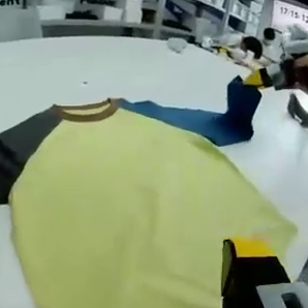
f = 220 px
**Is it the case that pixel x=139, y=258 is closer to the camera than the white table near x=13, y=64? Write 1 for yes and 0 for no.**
1

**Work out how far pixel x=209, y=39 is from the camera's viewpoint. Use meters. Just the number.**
1.403

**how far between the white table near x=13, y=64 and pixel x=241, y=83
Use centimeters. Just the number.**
62.9

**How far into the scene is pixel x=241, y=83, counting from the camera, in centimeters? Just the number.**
44.1

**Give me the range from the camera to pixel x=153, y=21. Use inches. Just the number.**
96.0

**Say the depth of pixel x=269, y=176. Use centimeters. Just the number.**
40.6

